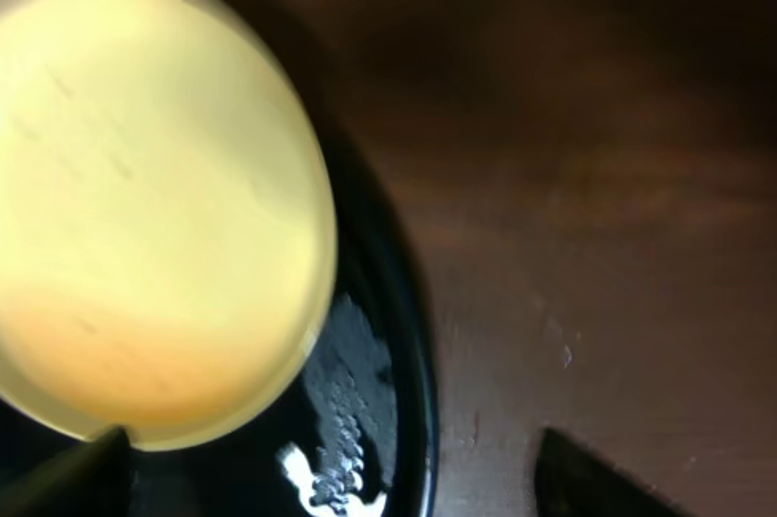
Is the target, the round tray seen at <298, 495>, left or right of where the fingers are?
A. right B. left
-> B
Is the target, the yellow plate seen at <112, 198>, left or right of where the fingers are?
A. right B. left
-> B
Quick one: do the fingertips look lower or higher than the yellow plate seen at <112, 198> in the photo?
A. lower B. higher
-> A
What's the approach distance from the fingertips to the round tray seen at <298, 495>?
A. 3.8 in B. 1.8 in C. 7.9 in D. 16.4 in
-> A
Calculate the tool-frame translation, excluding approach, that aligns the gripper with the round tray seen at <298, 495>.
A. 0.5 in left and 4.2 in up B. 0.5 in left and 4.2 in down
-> B
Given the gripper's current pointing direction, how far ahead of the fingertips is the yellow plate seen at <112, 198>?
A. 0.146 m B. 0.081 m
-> A
